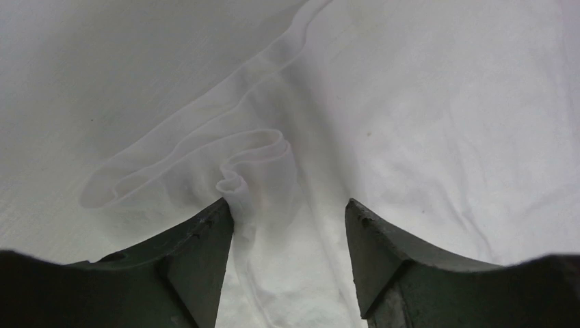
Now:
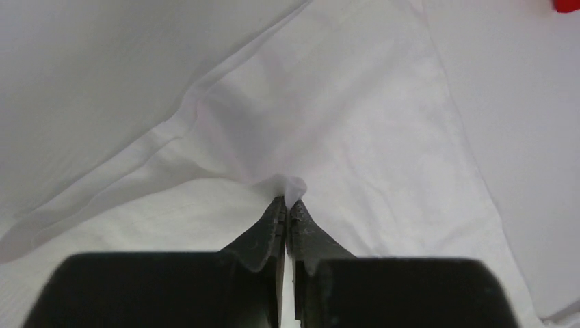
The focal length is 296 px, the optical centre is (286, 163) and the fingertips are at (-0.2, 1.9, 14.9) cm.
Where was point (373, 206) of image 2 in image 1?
[466, 164]
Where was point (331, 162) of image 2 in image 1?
[432, 109]
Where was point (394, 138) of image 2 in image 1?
[498, 86]
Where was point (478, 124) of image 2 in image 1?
out of view
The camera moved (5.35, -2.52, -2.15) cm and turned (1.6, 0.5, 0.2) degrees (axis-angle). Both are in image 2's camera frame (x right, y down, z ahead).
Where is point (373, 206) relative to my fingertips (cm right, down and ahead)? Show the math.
Match in image 1: (466, 164)
Lens distortion: small
With the camera's turn undone = (466, 164) rotated by (-1.6, -0.5, -0.2) degrees = (463, 172)
Parallax in x = 463 − 373 = 90 px
Pixels from centre = 463 − 286 = 177 px
Depth = (focal length × move right − pixels from centre × move ahead) ÷ parallax = (296 × 5.35 − 177 × (-2.15)) ÷ 90 = (1583.6 − (-380.55)) ÷ 90 = 1964.15 ÷ 90 = 21.8 cm
Right of the camera = (x − centre x) × depth ÷ focal length = (373 − 286) × 21.8 ÷ 296 = 6.4 cm
Down from the camera = (y − centre y) × depth ÷ focal length = (206 − 163) × 21.8 ÷ 296 = 3.2 cm
Offset = (right, down, depth) − fingertips = (6.4, 3.2, 21.8) − (-0.2, 1.9, 14.9) = (6.6, 1.3, 6.9) cm
Is that point where the fingertips would close? no
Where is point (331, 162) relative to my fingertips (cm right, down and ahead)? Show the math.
Match in image 1: (432, 109)
Lens distortion: small
With the camera's turn undone = (432, 109) rotated by (-1.6, -0.5, -0.2) degrees = (428, 117)
Parallax in x = 428 − 331 = 97 px
Pixels from centre = 428 − 286 = 142 px
Depth = (focal length × move right − pixels from centre × move ahead) ÷ parallax = (296 × 5.35 − 142 × (-2.15)) ÷ 97 = (1583.6 − (-305.3)) ÷ 97 = 1888.9 ÷ 97 = 19.5 cm
Right of the camera = (x − centre x) × depth ÷ focal length = (331 − 286) × 19.5 ÷ 296 = 3.0 cm
Down from the camera = (y − centre y) × depth ÷ focal length = (162 − 163) × 19.5 ÷ 296 = -0.1 cm
Offset = (right, down, depth) − fingertips = (3.0, -0.1, 19.5) − (-0.2, 1.9, 14.9) = (3.2, -2.0, 4.6) cm
Is that point where the fingertips would close? no
